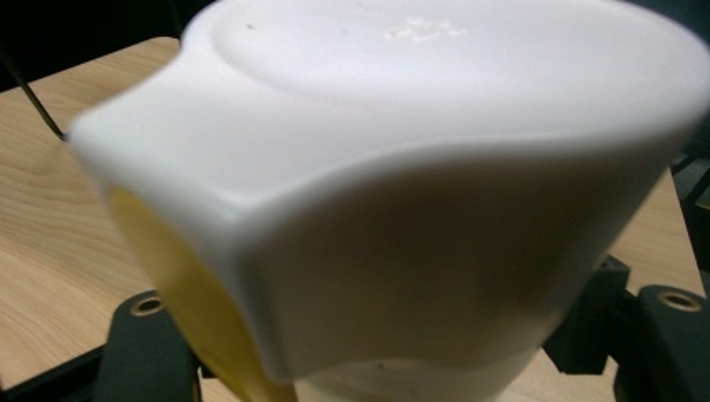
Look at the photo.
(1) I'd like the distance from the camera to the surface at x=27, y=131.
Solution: Roughly 14.6 in.
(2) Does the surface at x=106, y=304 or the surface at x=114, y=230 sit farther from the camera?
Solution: That's the surface at x=114, y=230.
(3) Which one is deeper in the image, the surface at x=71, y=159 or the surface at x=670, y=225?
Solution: The surface at x=71, y=159 is further.
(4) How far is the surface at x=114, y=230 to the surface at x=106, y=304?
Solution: ~2.7 in
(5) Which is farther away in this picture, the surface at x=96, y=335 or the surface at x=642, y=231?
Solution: It's the surface at x=642, y=231.
